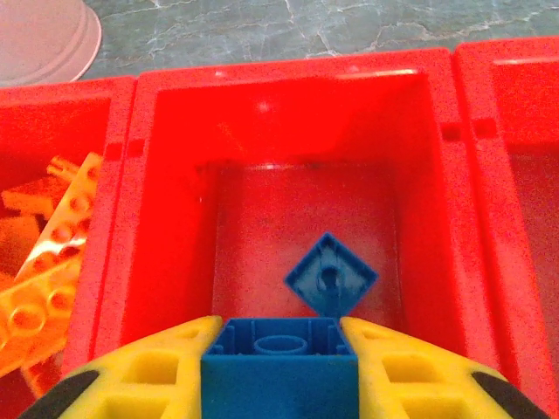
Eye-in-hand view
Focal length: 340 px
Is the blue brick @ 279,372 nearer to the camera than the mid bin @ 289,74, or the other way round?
The blue brick.
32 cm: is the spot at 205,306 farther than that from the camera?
No.
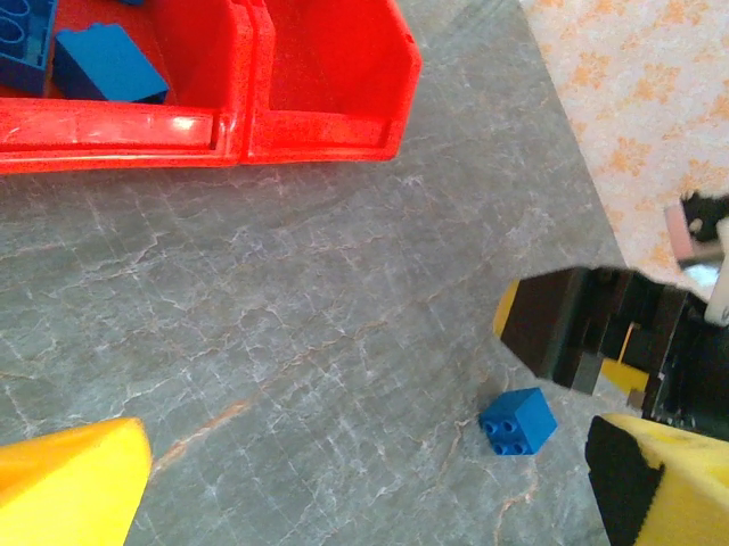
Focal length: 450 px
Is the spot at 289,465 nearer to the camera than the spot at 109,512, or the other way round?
The spot at 109,512.
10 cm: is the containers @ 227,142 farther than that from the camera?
Yes.
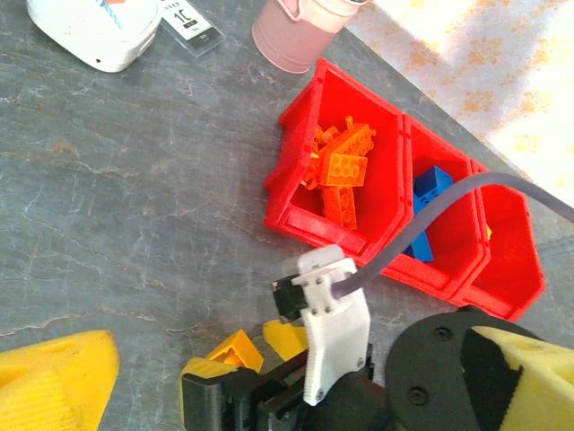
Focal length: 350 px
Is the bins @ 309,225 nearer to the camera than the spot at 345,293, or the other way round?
The spot at 345,293.
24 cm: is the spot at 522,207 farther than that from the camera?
Yes.
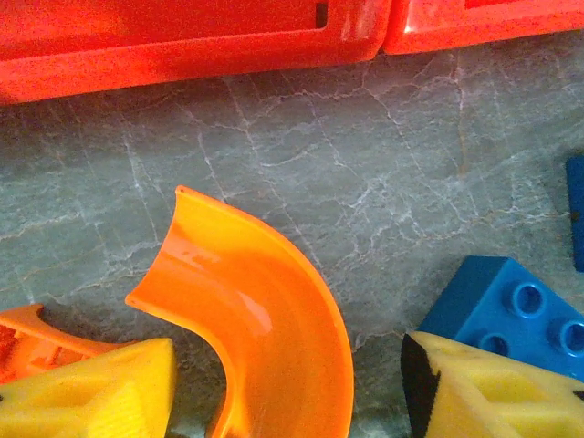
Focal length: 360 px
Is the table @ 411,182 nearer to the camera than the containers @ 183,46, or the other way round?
The containers.
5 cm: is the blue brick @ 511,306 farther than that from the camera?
Yes.
